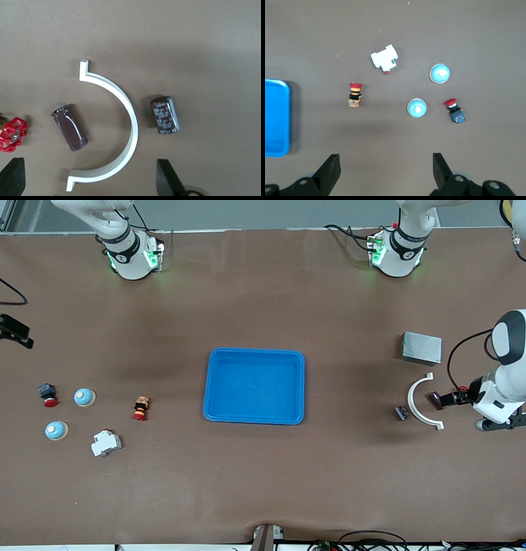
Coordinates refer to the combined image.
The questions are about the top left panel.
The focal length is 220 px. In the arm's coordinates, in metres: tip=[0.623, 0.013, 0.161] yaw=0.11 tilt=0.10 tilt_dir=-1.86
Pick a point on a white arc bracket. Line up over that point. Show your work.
White arc bracket: at (134, 129)
Where the gripper would land: (102, 107)
Error right in the image ≈ 0.046 m
Error up in the image ≈ -0.025 m
Image right, in the arm's axes = (cos(yaw), sin(yaw)) = (cos(0.11), sin(0.11)) = (0.994, 0.110)
Image up, in the arm's axes = (-sin(yaw), cos(yaw)) = (-0.110, 0.994)
Move = error right * image right + error up * image up = 0.046 * (0.994, 0.110) + (-0.025) * (-0.110, 0.994) = (0.048, -0.020) m
Goal = tip + move = (0.623, 0.013) + (0.048, -0.020) = (0.671, -0.007) m
Length of the move = sqrt(0.048^2 + (-0.020)^2) = 0.052 m
Lined up before moving (within 0.02 m)? 0.052 >= 0.02, so no
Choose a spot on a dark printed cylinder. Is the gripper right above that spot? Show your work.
Dark printed cylinder: at (164, 115)
Where the gripper would land: (102, 107)
Error right in the image ≈ 0.085 m
Error up in the image ≈ -0.003 m
Image right, in the arm's axes = (cos(yaw), sin(yaw)) = (cos(0.11), sin(0.11)) = (0.994, 0.110)
Image up, in the arm's axes = (-sin(yaw), cos(yaw)) = (-0.110, 0.994)
Move = error right * image right + error up * image up = 0.085 * (0.994, 0.110) + (-0.003) * (-0.110, 0.994) = (0.085, 0.006) m
Goal = tip + move = (0.623, 0.013) + (0.085, 0.006) = (0.708, 0.019) m
Length of the move = sqrt(0.085^2 + 0.006^2) = 0.085 m
Lined up (within 0.02 m)? 0.085 >= 0.02, so no
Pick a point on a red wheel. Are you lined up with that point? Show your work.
Red wheel: at (4, 130)
Where the gripper would land: (102, 107)
Error right in the image ≈ -0.128 m
Error up in the image ≈ -0.018 m
Image right, in the arm's axes = (cos(yaw), sin(yaw)) = (cos(0.11), sin(0.11)) = (0.994, 0.110)
Image up, in the arm's axes = (-sin(yaw), cos(yaw)) = (-0.110, 0.994)
Move = error right * image right + error up * image up = -0.128 * (0.994, 0.110) + (-0.018) * (-0.110, 0.994) = (-0.125, -0.032) m
Goal = tip + move = (0.623, 0.013) + (-0.125, -0.032) = (0.498, -0.019) m
Length of the move = sqrt((-0.125)^2 + (-0.032)^2) = 0.129 m
Lined up (within 0.02 m)? 0.129 >= 0.02, so no
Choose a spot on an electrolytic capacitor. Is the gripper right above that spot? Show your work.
Electrolytic capacitor: at (70, 127)
Where the gripper would land: (102, 107)
Error right in the image ≈ -0.044 m
Error up in the image ≈ -0.021 m
Image right, in the arm's axes = (cos(yaw), sin(yaw)) = (cos(0.11), sin(0.11)) = (0.994, 0.110)
Image up, in the arm's axes = (-sin(yaw), cos(yaw)) = (-0.110, 0.994)
Move = error right * image right + error up * image up = -0.044 * (0.994, 0.110) + (-0.021) * (-0.110, 0.994) = (-0.041, -0.026) m
Goal = tip + move = (0.623, 0.013) + (-0.041, -0.026) = (0.582, -0.013) m
Length of the move = sqrt((-0.041)^2 + (-0.026)^2) = 0.049 m
Lined up (within 0.02 m)? 0.049 >= 0.02, so no
